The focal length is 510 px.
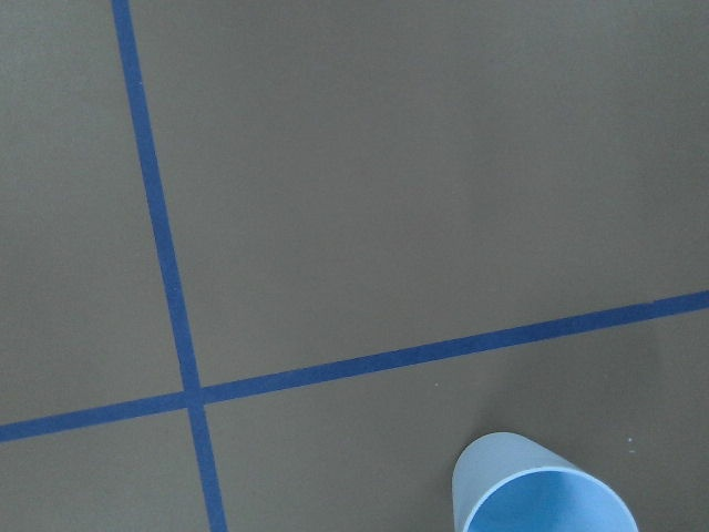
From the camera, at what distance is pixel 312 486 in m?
0.305

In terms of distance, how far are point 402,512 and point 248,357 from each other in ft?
0.424

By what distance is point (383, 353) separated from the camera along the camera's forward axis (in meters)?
0.301

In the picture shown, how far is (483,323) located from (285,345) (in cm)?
11.7

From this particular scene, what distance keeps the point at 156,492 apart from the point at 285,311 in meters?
0.133

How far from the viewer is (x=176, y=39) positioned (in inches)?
11.74

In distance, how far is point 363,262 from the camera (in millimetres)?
300

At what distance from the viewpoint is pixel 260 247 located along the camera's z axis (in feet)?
0.987

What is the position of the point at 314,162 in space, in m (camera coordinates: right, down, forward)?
(-0.024, -0.061, 0.299)

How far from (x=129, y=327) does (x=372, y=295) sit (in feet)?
0.476

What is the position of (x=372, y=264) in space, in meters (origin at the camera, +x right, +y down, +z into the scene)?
(0.011, -0.002, 0.300)

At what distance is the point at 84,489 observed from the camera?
305 millimetres

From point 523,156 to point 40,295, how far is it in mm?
294

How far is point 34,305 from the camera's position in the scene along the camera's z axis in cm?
30.3

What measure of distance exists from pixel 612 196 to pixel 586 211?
17mm

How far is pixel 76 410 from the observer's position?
0.305 m

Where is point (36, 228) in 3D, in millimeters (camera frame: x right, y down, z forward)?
(-187, -23, 302)

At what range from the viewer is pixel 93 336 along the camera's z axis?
0.304 metres
